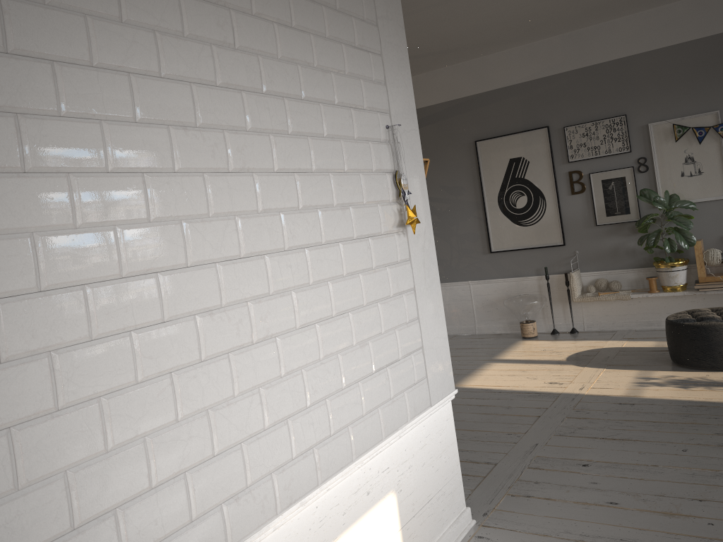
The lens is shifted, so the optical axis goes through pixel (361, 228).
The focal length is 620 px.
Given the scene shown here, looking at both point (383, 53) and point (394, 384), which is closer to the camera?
point (394, 384)

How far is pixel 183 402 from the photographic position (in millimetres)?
1498

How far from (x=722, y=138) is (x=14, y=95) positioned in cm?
585

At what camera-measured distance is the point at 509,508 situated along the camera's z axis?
2836mm

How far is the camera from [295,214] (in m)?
1.94

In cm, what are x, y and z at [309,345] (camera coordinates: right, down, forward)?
(-16, 36, 192)

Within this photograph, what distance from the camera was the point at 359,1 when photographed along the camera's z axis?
242cm

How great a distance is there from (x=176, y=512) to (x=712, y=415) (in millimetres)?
3293

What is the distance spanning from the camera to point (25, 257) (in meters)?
1.22

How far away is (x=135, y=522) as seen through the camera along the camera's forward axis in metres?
1.36

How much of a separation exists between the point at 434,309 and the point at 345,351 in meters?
0.67

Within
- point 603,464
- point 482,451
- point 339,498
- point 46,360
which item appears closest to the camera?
point 46,360

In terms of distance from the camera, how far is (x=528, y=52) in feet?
21.2

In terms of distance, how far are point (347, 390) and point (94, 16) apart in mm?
1327

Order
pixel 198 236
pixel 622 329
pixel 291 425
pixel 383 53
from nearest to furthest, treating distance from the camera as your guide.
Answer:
1. pixel 198 236
2. pixel 291 425
3. pixel 383 53
4. pixel 622 329

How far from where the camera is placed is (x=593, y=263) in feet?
20.6

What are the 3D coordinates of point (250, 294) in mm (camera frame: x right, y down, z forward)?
(-309, 184, 1734)

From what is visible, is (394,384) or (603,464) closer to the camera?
(394,384)

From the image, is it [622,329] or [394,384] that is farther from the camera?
[622,329]

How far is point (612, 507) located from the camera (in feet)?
8.91

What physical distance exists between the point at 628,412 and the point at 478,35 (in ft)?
11.9

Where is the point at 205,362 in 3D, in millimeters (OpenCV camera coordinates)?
(-395, 339, 1577)

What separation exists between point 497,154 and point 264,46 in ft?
16.7
